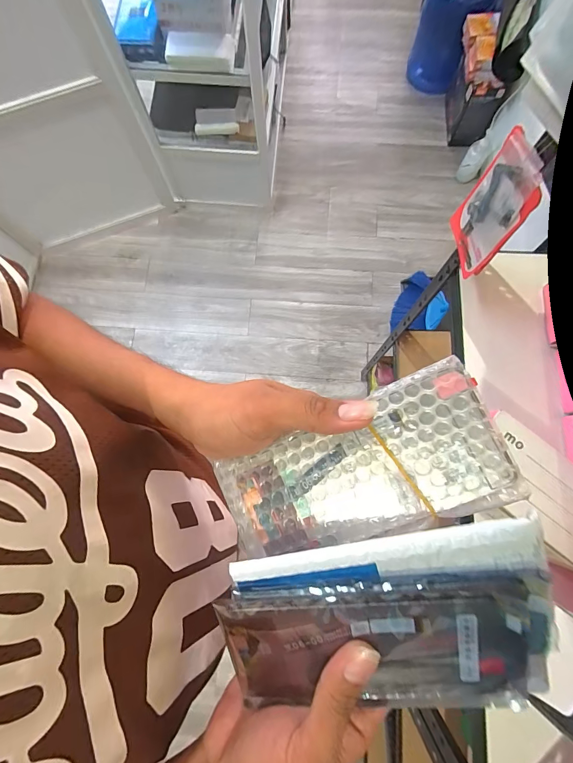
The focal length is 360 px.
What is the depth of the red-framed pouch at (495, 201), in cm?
45.2
